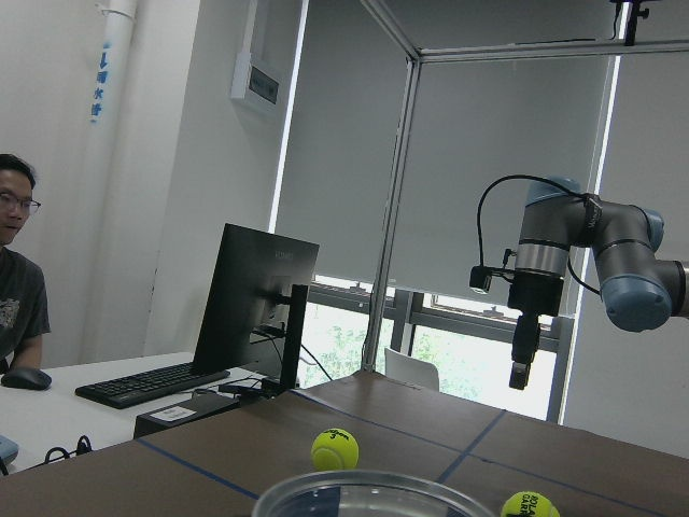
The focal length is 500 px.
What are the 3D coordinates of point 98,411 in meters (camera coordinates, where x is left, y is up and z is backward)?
(0.529, -0.326, -1.073)

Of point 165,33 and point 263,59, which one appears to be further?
point 263,59

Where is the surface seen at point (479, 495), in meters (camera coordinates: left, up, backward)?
(-0.197, -0.344, -0.731)

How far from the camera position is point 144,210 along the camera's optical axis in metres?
2.32

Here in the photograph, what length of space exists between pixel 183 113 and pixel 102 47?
0.52 meters

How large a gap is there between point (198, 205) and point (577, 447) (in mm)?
1979

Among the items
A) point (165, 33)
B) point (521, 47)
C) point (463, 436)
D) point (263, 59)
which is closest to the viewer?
point (463, 436)

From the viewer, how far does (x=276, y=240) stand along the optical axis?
3.956ft

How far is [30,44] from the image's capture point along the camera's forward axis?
2184 millimetres

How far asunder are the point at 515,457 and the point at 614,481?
0.17m

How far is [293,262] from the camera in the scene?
1.32 m

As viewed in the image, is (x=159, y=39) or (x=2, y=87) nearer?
(x=2, y=87)

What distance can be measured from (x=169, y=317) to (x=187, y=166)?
720 millimetres

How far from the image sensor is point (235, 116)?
2.63m

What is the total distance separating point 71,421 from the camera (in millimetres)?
1000

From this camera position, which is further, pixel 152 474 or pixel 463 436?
pixel 463 436

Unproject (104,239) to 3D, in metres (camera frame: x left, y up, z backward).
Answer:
(1.155, 0.101, -2.409)

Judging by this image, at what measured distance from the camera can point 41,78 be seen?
2.24 meters

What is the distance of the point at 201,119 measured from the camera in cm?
241.5

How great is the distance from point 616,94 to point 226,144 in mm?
1900

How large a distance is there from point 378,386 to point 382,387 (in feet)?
0.04

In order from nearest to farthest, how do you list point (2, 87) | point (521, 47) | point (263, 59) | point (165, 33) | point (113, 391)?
point (113, 391)
point (521, 47)
point (2, 87)
point (165, 33)
point (263, 59)

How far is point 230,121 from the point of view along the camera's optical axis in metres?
2.60
